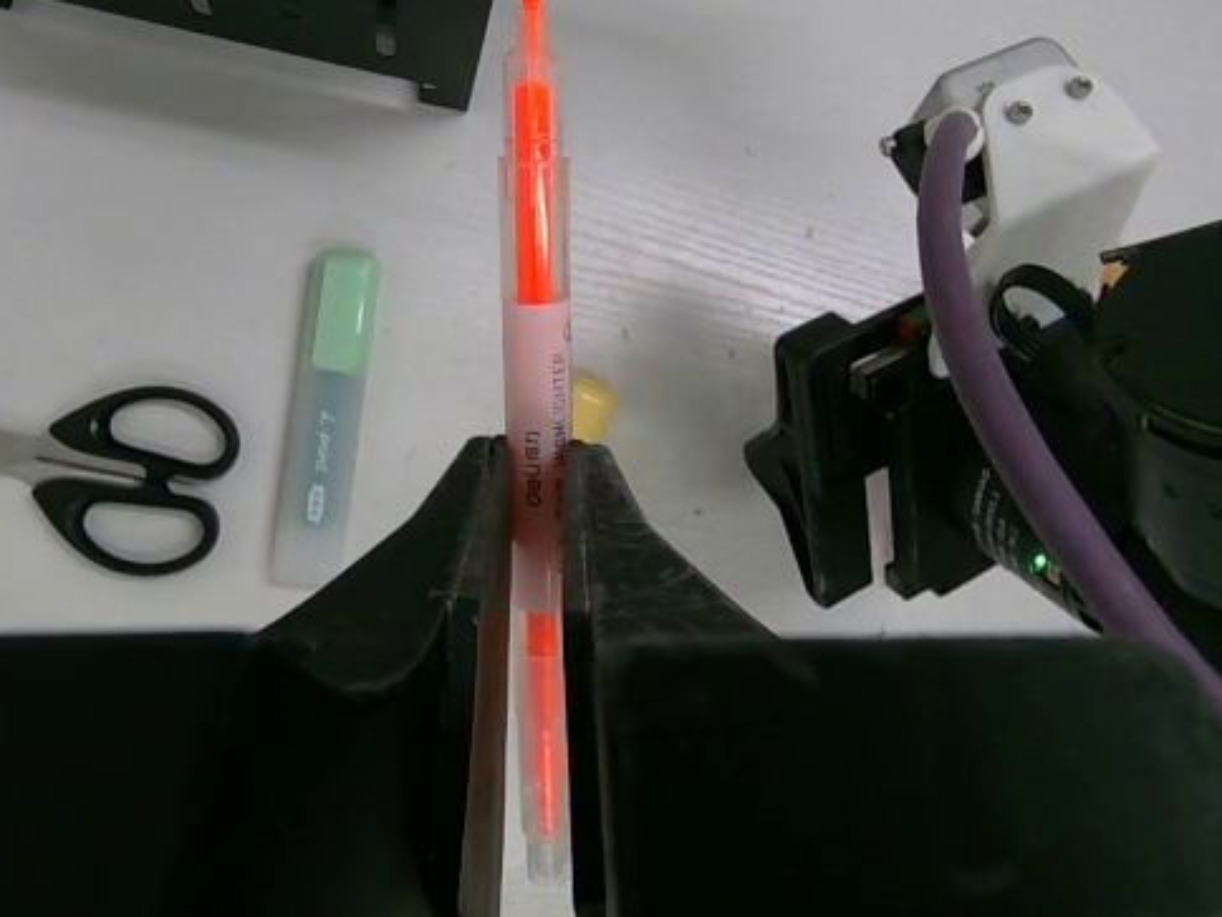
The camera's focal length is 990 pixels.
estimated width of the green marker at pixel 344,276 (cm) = 2.4
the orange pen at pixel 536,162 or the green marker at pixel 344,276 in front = orange pen
